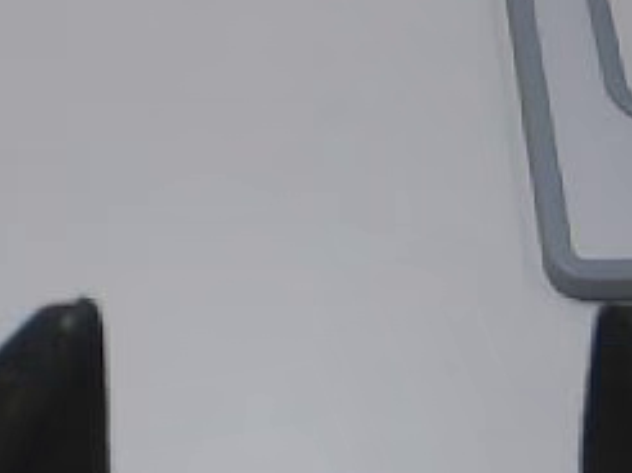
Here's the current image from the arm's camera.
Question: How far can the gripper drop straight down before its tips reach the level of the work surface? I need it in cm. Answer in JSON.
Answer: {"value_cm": 22.5}

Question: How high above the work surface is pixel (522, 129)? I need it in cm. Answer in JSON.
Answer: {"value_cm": 0.0}

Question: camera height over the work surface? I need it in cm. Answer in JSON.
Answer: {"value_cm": 33.8}

